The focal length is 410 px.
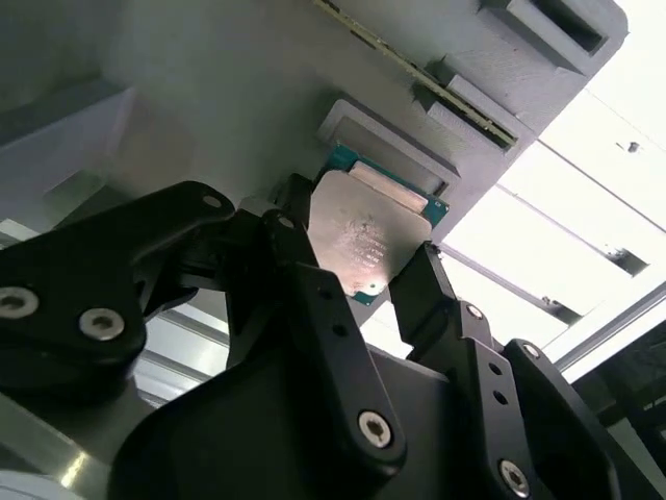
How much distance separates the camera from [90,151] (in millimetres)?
153

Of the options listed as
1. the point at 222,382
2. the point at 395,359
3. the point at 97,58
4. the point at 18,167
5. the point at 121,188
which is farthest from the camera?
the point at 121,188

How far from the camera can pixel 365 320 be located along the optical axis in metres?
0.217

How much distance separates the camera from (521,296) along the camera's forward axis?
0.698ft

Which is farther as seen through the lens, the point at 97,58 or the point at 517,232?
the point at 517,232

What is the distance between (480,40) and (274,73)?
0.075m

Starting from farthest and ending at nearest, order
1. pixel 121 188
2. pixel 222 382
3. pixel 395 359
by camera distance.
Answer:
pixel 121 188 → pixel 395 359 → pixel 222 382

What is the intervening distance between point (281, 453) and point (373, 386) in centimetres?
1.8

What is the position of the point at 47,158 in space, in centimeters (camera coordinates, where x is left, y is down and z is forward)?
(8.8, -2.8, 12.6)

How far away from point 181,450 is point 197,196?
6.5cm

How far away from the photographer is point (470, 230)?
0.191 m

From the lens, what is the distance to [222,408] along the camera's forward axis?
0.063 meters

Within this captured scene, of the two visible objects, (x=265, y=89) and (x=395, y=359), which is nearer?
(x=395, y=359)

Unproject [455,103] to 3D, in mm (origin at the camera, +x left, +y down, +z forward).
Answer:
(-39, -45, 128)

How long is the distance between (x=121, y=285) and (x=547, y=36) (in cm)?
13.2

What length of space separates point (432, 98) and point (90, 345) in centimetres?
12.4

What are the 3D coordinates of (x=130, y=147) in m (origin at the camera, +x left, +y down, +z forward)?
(0.084, -0.042, 0.172)

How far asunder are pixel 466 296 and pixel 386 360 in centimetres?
14.0

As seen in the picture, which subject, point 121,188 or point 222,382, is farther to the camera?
point 121,188

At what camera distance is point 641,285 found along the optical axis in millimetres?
204

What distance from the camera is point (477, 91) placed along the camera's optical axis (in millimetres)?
131

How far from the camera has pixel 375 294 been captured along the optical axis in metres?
0.157

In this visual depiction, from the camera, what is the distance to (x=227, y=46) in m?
0.149
